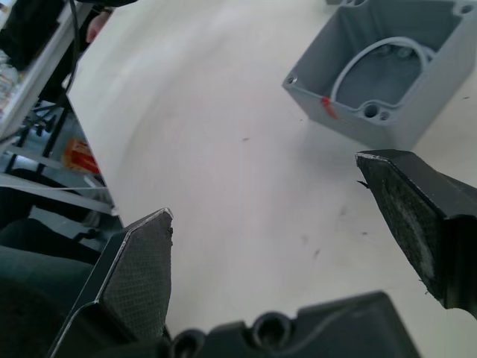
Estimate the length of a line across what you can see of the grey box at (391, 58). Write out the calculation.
Real size ~ 8.1 cm
Opposite edges: (333, 15), (447, 101)
Size in pixels = sqrt((447 - 333)**2 + (101 - 15)**2) = 143 px
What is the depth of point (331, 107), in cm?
15.5
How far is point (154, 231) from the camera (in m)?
0.091
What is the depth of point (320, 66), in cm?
18.4
